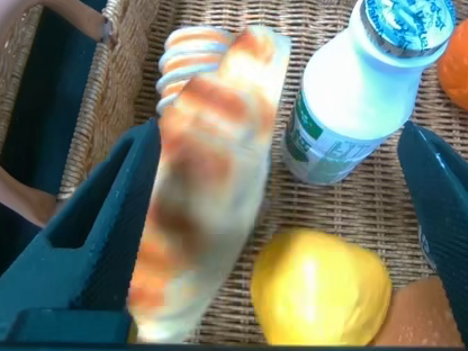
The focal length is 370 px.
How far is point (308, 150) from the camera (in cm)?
19.4
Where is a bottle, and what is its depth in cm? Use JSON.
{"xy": [362, 71], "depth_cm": 13.2}
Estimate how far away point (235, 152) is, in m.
0.152
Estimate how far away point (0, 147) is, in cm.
25.3
